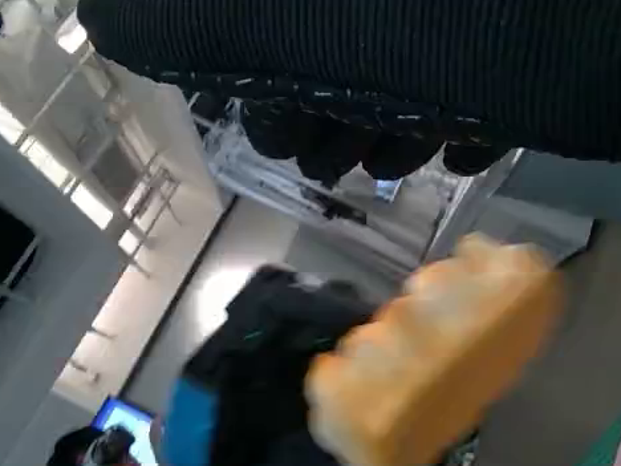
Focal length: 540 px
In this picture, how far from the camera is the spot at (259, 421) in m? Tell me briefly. Somewhere near 0.198 m.
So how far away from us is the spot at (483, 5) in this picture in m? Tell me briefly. Close to 0.073 m.
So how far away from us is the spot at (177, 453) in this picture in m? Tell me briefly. Approximately 0.191 m.
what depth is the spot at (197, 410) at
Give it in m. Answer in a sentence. It's roughly 0.188 m from the lens.
